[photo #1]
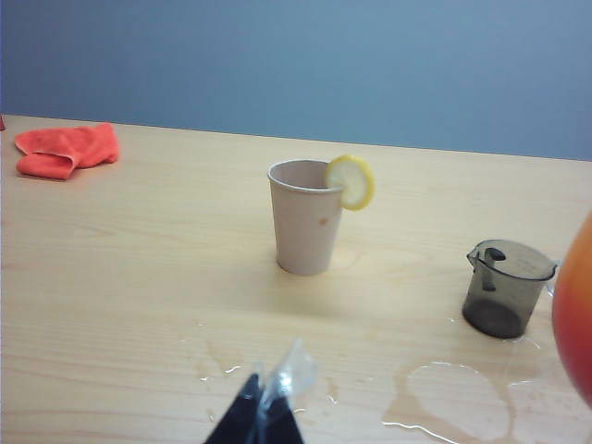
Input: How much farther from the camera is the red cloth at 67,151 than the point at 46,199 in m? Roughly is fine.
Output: 0.08 metres behind.
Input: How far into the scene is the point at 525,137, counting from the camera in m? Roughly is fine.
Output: The point at 525,137 sits about 0.75 metres away.
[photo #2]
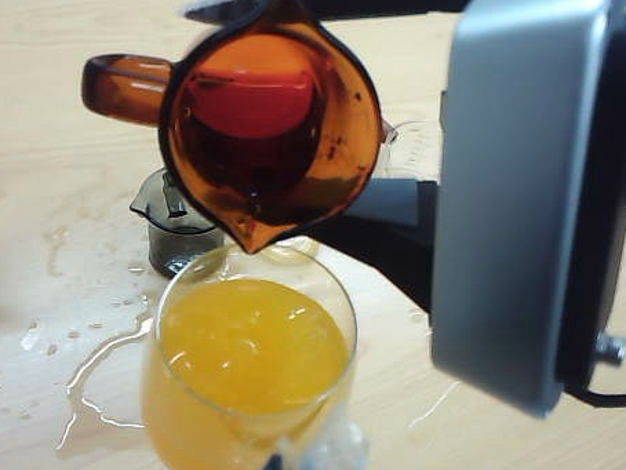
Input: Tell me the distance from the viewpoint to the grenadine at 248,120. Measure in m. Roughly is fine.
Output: Roughly 0.17 metres from the viewpoint.
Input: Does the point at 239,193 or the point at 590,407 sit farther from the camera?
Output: the point at 590,407
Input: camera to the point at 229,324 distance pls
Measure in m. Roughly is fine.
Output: Close to 0.23 metres.
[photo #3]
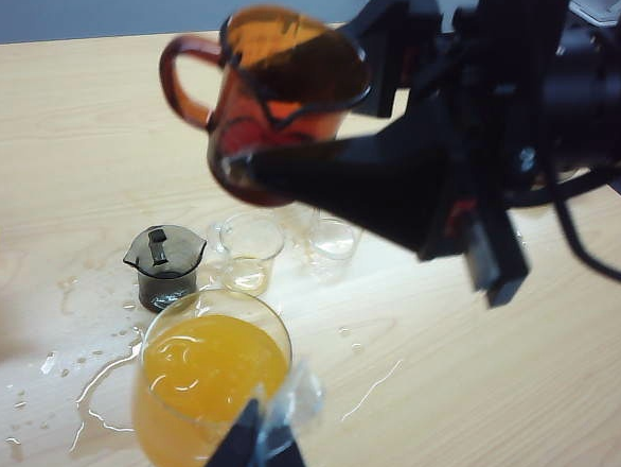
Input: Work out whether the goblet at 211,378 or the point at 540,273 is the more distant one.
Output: The point at 540,273 is the farther one.
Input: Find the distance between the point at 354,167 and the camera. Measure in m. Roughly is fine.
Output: Roughly 0.17 metres.
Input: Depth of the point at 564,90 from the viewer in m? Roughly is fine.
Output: About 0.17 metres.
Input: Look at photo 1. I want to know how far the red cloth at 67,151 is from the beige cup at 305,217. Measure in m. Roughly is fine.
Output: Approximately 0.40 metres.
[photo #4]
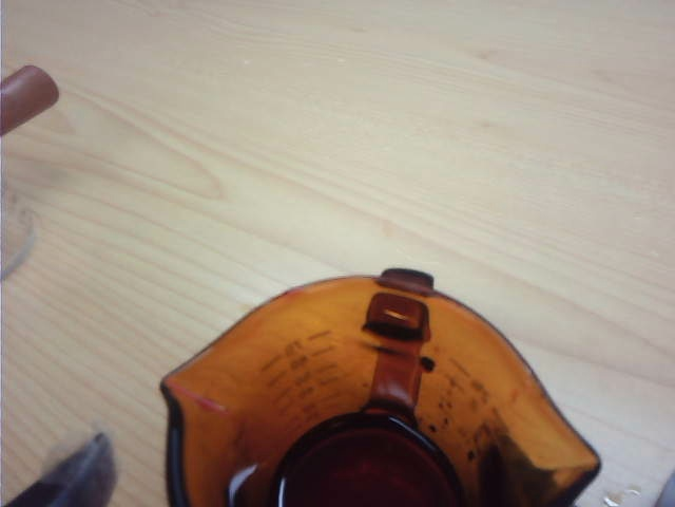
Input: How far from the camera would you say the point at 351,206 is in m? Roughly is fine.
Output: 0.21 metres or so.
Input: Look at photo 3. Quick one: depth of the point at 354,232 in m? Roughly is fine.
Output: Roughly 0.55 metres from the viewpoint.
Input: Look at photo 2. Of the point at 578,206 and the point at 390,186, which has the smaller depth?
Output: The point at 578,206 is nearer the lens.
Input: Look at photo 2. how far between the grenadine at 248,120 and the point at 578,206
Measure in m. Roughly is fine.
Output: About 0.10 metres apart.
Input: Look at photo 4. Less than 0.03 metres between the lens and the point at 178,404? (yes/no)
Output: no
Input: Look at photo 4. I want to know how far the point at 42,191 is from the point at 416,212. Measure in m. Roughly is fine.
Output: Somewhere around 0.18 metres.
